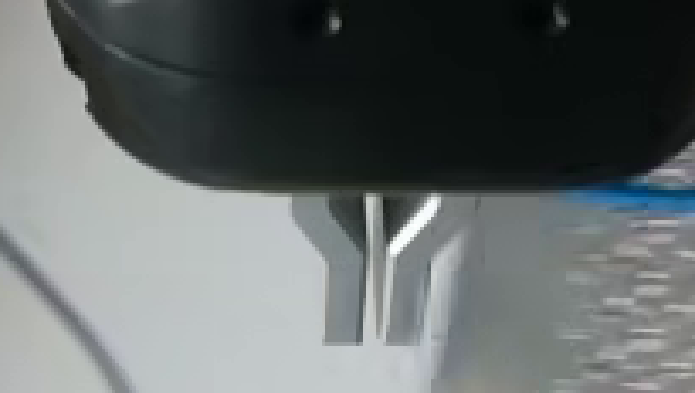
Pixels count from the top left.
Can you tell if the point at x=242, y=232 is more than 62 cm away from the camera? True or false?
false
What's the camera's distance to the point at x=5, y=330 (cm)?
47.1 cm
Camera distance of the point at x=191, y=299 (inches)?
17.3 in
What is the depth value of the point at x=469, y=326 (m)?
0.382 m
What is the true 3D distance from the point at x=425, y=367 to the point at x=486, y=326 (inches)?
1.1 in
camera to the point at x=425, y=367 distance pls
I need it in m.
0.381 m
